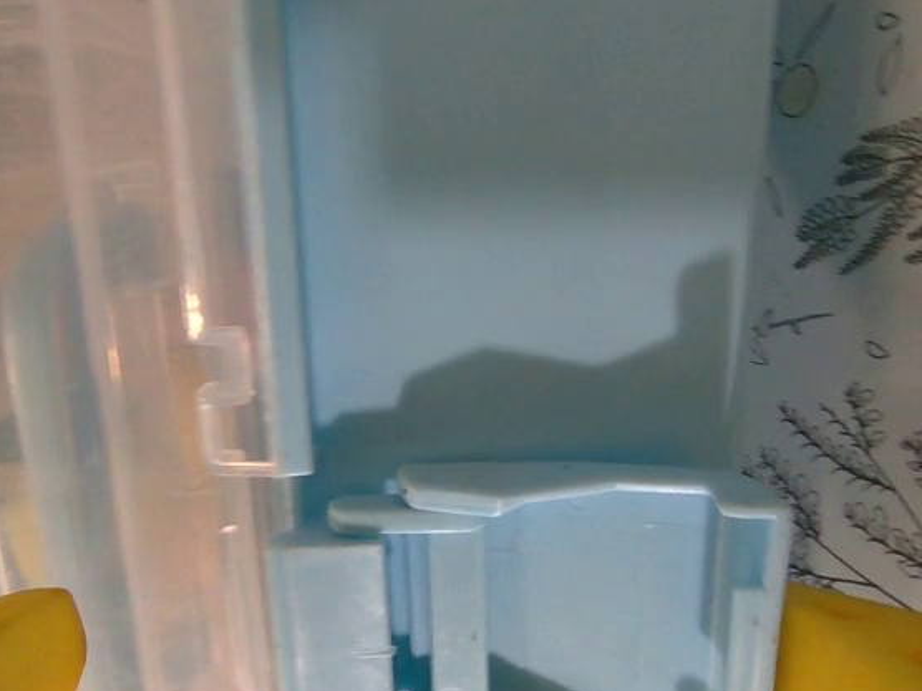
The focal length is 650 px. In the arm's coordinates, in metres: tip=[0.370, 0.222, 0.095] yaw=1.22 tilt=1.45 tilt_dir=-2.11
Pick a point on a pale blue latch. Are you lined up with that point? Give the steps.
Pale blue latch: pixel (508, 613)
Where the gripper would land, going straight down: (897, 566)
Error right in the picture ≈ 0.011 m (as if seen from straight overhead; perspective puts the point's pixel left of the landing spot)
Error up in the picture ≈ 0.006 m (as if seen from straight overhead; perspective puts the point's pixel below the landing spot)
Picture right, in the arm's axes = (cos(yaw), sin(yaw)) = (cos(1.22), sin(1.22)) = (0.344, 0.939)
Picture up, in the arm's axes = (-sin(yaw), cos(yaw)) = (-0.939, 0.344)
Move = error right * picture right + error up * picture up = 0.011 * (0.344, 0.939) + 0.006 * (-0.939, 0.344) = (-0.002, 0.012) m
New position = tip + move = (0.370, 0.222) + (-0.002, 0.012) = (0.368, 0.234) m
Length of the move = sqrt((-0.002)^2 + 0.012^2) = 0.012 m
Lined up (within 0.02 m)? 0.012 < 0.02, so yes
